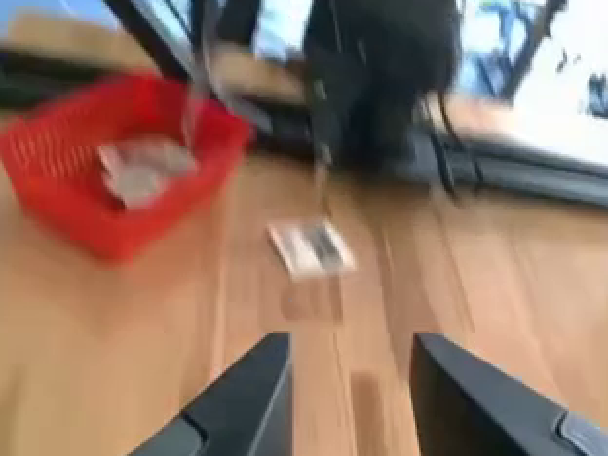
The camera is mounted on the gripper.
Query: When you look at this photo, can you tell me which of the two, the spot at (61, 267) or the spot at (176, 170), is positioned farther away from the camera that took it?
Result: spot at (176, 170)
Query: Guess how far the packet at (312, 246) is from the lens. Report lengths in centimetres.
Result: 48.5
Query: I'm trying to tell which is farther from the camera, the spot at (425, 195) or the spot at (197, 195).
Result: spot at (425, 195)
